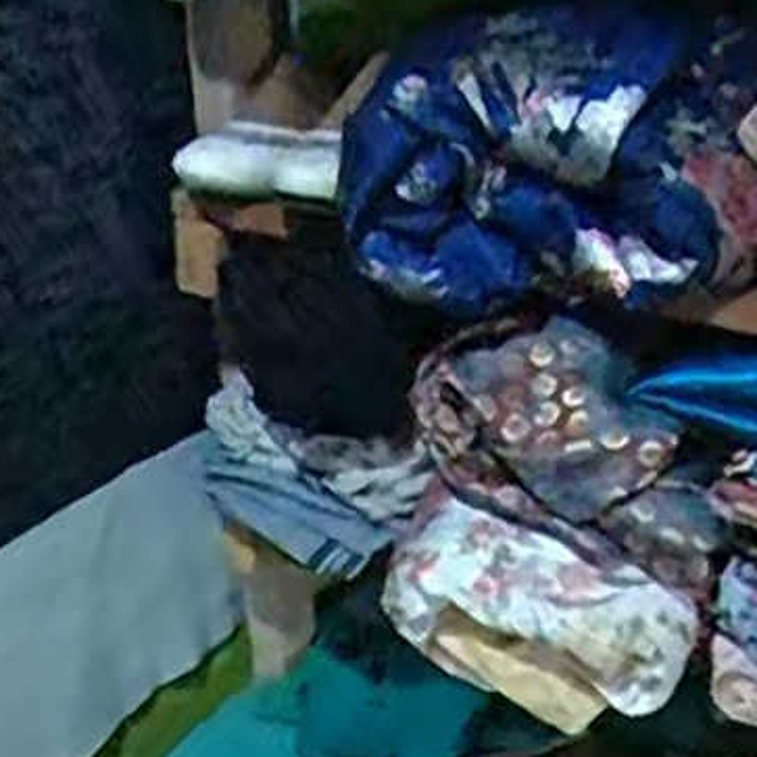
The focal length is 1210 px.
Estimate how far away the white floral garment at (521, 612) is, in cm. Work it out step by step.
Edges: (396, 544), (678, 684)
Physical size ≈ 21.0 cm
Size in pixels = sqrt((678 - 396)^2 + (684 - 544)^2) = 315 px
Distance from the camera = focal length * physical size / size in pixels = 1210 * 21.0 / 315 = 80.7 cm
